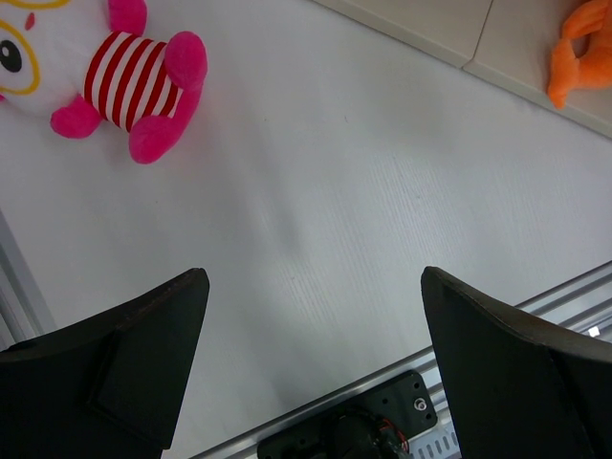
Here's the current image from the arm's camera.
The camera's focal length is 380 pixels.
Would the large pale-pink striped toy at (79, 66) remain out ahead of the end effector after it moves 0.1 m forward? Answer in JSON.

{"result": true}

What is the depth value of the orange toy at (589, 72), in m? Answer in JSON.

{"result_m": 0.38}

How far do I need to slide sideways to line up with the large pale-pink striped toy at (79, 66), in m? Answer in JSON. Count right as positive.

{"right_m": -0.19}

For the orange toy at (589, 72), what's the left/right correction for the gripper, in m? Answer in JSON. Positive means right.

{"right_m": 0.29}

